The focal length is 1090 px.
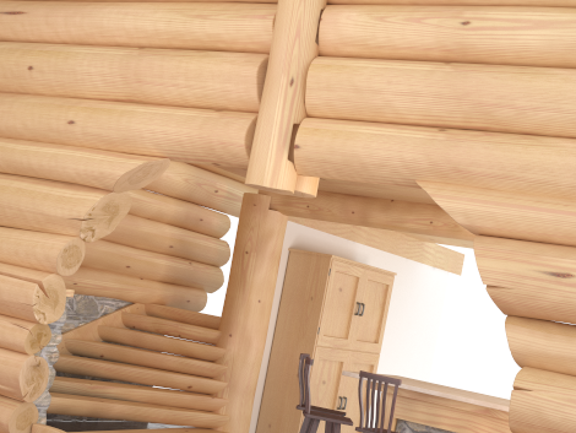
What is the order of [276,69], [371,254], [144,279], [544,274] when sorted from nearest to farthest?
1. [544,274]
2. [276,69]
3. [144,279]
4. [371,254]

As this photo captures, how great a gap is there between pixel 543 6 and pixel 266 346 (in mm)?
6297

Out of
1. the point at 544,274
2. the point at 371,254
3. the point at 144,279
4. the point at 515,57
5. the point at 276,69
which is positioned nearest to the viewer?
the point at 544,274

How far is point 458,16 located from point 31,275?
14.2 feet

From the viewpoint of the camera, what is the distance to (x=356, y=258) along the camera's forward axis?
1459cm

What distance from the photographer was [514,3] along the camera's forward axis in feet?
25.6

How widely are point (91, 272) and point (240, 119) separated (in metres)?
3.98

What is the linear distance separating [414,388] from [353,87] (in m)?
2.66

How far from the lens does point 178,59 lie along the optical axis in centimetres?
904

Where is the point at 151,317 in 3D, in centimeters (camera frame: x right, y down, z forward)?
(-160, 117, 1262)

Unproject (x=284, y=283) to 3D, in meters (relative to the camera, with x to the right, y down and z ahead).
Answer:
(-0.04, 0.81, 13.01)

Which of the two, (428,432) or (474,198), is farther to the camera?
(428,432)

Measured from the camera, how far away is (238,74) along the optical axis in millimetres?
8700

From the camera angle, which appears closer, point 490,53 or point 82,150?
point 490,53

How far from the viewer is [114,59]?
9.37m

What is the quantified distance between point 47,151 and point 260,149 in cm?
231

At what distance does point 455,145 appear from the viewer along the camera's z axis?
7690 millimetres

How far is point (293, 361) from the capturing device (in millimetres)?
12784

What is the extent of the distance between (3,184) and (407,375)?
8.41 metres

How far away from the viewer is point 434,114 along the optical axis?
788cm

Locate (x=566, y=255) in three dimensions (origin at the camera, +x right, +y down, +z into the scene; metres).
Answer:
(1.82, 0.26, 7.18)

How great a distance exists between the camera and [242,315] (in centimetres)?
1222

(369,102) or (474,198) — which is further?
(369,102)
